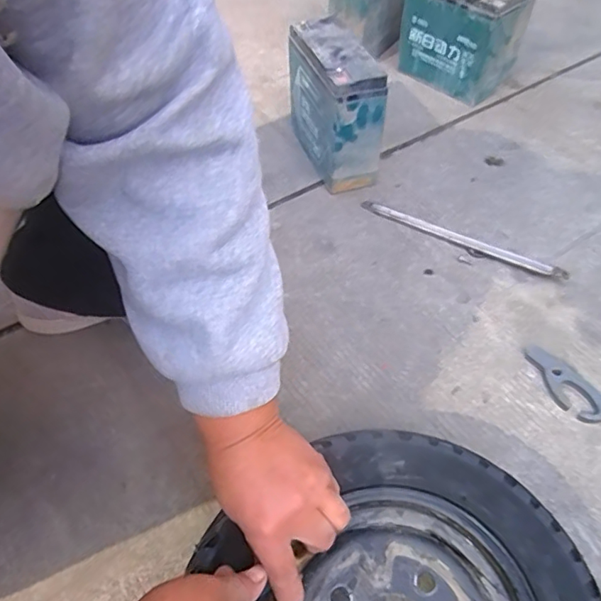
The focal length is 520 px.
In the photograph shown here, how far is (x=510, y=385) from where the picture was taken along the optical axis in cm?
56.7

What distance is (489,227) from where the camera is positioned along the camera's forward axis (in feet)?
2.386

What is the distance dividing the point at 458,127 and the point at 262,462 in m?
0.714

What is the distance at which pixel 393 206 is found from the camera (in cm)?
75.8

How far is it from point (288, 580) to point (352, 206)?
1.731 ft

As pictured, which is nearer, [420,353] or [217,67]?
[217,67]

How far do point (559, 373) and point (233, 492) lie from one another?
403 millimetres

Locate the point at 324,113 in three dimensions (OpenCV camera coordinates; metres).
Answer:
(0.034, -0.249, 0.703)

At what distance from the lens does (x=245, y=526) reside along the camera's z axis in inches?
13.79

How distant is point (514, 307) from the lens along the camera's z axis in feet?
2.078

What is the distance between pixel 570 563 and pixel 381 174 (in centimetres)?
57.8

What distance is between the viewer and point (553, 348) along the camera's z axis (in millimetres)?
595

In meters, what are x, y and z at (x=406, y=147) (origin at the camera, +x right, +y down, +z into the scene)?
(0.171, -0.245, 0.833)

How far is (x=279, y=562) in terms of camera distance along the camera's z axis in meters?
0.353

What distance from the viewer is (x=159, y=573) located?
45.6 cm

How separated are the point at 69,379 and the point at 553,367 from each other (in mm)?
541

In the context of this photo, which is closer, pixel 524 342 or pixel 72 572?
pixel 72 572

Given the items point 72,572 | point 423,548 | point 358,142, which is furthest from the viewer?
point 358,142

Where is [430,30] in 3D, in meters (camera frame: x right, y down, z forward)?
(0.222, -0.459, 0.887)

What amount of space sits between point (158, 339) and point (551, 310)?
0.500 meters

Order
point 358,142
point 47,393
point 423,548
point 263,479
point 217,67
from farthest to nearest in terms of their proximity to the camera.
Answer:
point 358,142, point 47,393, point 423,548, point 263,479, point 217,67

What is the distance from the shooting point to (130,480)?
0.513 metres

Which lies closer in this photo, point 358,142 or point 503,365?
point 503,365
